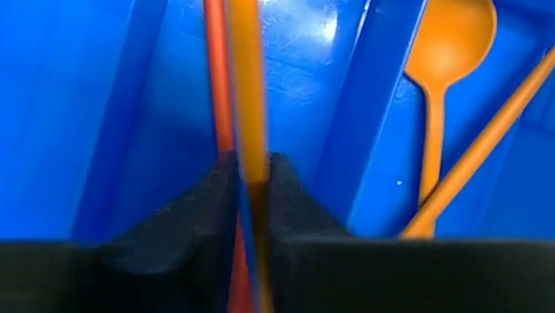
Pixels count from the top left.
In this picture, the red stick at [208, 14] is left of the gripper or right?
left
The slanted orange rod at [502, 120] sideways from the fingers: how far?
10.0 centimetres right
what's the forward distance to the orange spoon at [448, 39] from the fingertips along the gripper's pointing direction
about 6.6 centimetres
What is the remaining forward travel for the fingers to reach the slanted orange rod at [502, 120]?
about 4.3 centimetres
